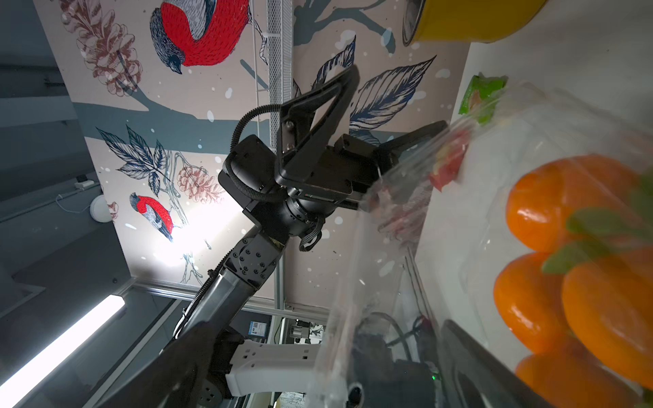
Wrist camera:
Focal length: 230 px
[request] how far ahead of the gripper tips is the yellow pot at (x=436, y=20) along its axis
Answer in centimeters. Number only.
[reply] 24.0
[request] How close are the fingertips to the green packet at (x=484, y=87), distance-wise? Answer in centimeters. Number only.
[reply] 35.9
[request] Before approaching the yellow pot at (x=436, y=20), how far must I move horizontally and vertically to be lined up? Answer in centimeters.
[reply] right by 11.8 and up by 14.1
